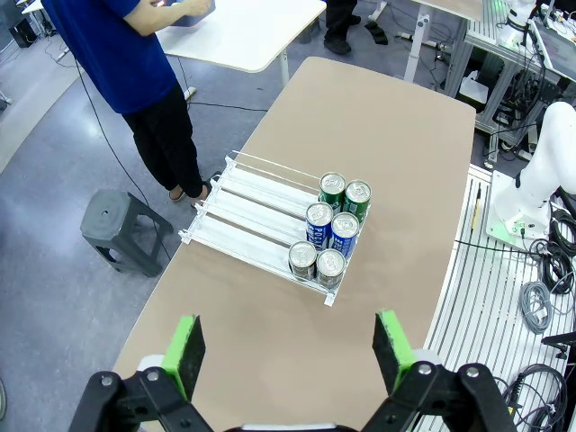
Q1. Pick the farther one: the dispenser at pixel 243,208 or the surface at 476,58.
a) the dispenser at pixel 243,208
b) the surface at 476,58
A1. b

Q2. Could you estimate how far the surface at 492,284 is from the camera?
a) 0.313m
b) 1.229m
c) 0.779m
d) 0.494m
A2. c

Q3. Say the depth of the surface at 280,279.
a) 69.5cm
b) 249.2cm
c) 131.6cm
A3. a

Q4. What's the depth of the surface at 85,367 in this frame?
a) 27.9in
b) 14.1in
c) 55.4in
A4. c

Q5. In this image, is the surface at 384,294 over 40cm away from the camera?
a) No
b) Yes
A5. b

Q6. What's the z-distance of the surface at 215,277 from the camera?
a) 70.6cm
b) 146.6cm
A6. a

